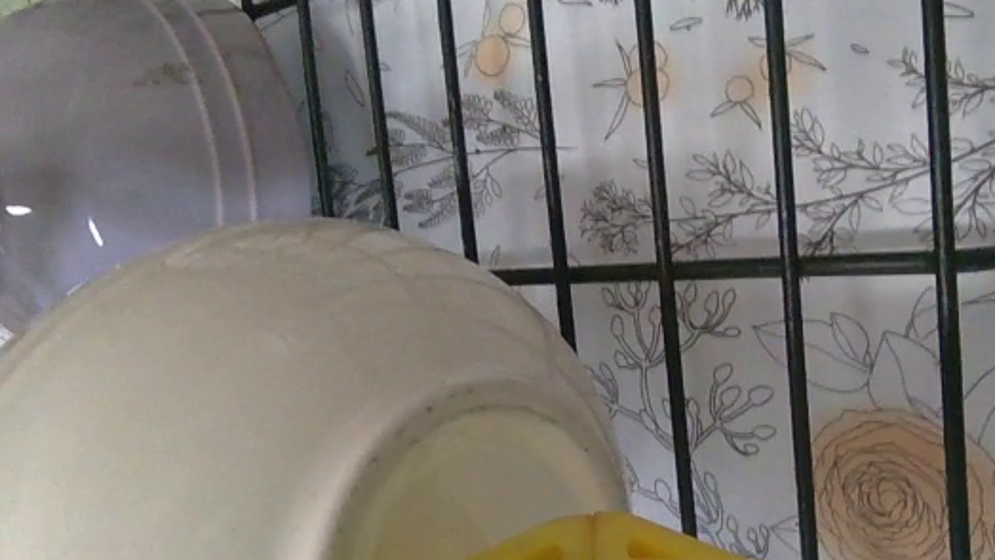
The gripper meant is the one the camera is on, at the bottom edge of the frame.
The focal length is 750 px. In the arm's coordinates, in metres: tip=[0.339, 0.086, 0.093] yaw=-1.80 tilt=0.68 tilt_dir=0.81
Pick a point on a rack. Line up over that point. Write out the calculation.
Rack: at (788, 271)
Going straight down, the gripper lands at: (796, 401)
Error right in the image ≈ -0.002 m
Error up in the image ≈ 0.027 m
Image right, in the arm's axes = (cos(yaw), sin(yaw)) = (cos(-1.80), sin(-1.80)) = (-0.227, -0.974)
Image up, in the arm's axes = (-sin(yaw), cos(yaw)) = (0.974, -0.227)
Move = error right × image right + error up × image up = -0.002 × (-0.227, -0.974) + 0.027 × (0.974, -0.227) = (0.027, -0.004) m
Goal = tip + move = (0.339, 0.086) + (0.027, -0.004) = (0.366, 0.082) m
Distance to move = √(0.027² + (-0.004)²) = 0.027 m
Lined up before moving (within 0.02 m)? 0.027 ≥ 0.02, so no
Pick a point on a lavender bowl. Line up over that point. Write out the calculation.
Lavender bowl: at (103, 136)
Going straight down, the gripper lands at: (796, 401)
Error right in the image ≈ -0.137 m
Error up in the image ≈ 0.058 m
Image right, in the arm's axes = (cos(yaw), sin(yaw)) = (cos(-1.80), sin(-1.80)) = (-0.227, -0.974)
Image up, in the arm's axes = (-sin(yaw), cos(yaw)) = (0.974, -0.227)
Move = error right × image right + error up × image up = -0.137 × (-0.227, -0.974) + 0.058 × (0.974, -0.227) = (0.088, 0.120) m
Goal = tip + move = (0.339, 0.086) + (0.088, 0.120) = (0.427, 0.206) m
Distance to move = √(0.088² + 0.120²) = 0.149 m
Lined up before moving (within 0.02 m)? 0.149 ≥ 0.02, so no
